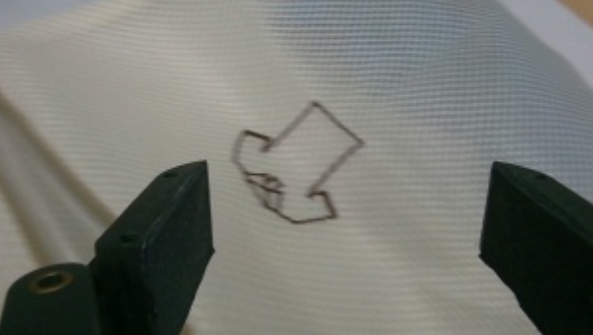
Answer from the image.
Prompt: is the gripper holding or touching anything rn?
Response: No, the jaws are open with nothing between them, and no contact is clear.

Prompt: What is the distance between the camera and the arrow at [296, 162]?
Response: 21.2 centimeters

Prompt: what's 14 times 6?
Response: 14 times 6 is 84.

Prompt: What distance separates the point at [111, 296] from the camera?
Response: 7.2 centimeters

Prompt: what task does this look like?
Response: Unclear, possibly handling the pale fabric.

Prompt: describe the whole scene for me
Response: A pale, fine-textured fabric fills most of the view, with some folds at the left. A dark line drawing with a squarish shape and a curved, scribbled part sits near the middle. Two dark gripper jaws come in from the left and right edges.

Prompt: So how far away from us is the spot at [14, 162] in this picture?
Response: 18.3 centimeters

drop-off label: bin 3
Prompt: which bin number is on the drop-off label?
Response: The drop-off label says bin 3.

